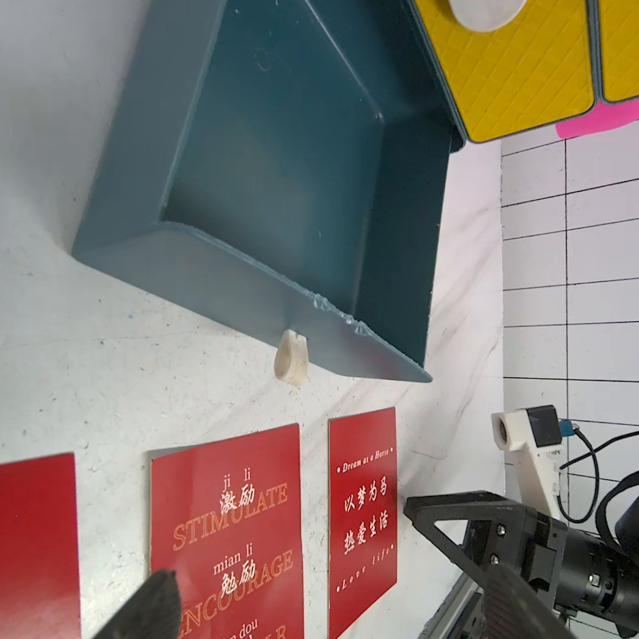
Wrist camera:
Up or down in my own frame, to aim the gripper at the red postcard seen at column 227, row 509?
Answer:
Go down.
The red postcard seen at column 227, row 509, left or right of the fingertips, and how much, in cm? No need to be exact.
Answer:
About 5cm left, I think.
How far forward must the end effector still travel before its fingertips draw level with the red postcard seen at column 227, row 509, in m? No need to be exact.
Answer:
Around 0.09m to go.
